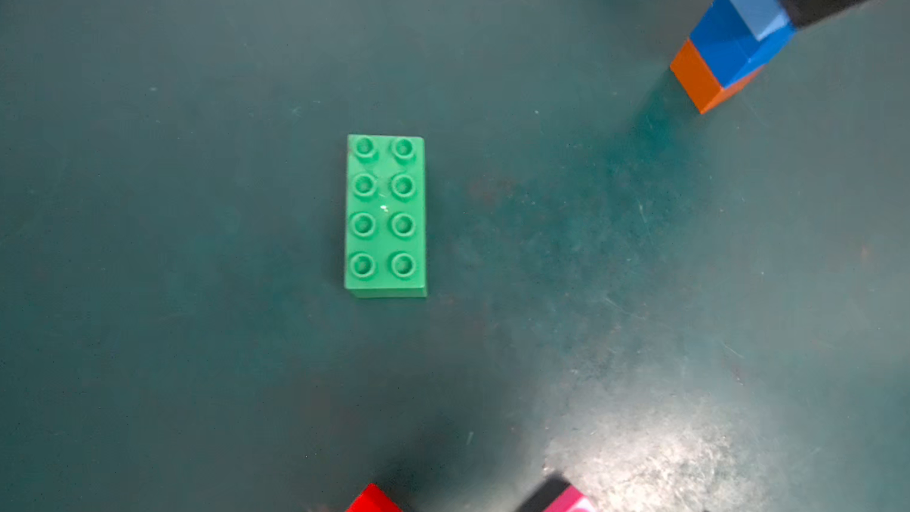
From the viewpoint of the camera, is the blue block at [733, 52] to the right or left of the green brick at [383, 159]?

right

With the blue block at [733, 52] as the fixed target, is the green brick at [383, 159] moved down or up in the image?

up

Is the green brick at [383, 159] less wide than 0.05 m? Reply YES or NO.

YES

